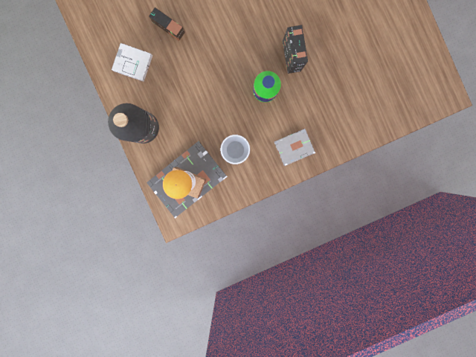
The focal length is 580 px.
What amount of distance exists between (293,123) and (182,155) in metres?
0.31

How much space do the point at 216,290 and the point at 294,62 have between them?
1.11 metres

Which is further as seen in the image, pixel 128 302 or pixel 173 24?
pixel 128 302

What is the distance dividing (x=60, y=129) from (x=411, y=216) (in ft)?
4.37

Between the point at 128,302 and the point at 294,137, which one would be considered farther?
the point at 128,302

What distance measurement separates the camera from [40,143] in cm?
222.0

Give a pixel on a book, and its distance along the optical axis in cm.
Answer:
(194, 164), 156.7 cm

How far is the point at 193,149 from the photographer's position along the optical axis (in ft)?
5.14

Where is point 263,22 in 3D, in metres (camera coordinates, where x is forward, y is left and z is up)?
(1.582, -0.070, 0.423)

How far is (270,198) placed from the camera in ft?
7.30

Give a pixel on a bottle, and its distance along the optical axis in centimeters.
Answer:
[132, 123], 131.9 centimeters

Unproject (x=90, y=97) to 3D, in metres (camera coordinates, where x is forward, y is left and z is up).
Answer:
(2.214, 0.561, 0.309)

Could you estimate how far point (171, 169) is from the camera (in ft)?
5.14

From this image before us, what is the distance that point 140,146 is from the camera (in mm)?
1593

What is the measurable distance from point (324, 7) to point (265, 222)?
913mm

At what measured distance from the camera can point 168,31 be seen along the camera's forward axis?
1.54m

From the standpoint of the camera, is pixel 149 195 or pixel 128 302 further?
pixel 128 302

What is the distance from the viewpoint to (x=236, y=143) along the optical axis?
1589mm

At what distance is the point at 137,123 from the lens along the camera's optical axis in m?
1.33
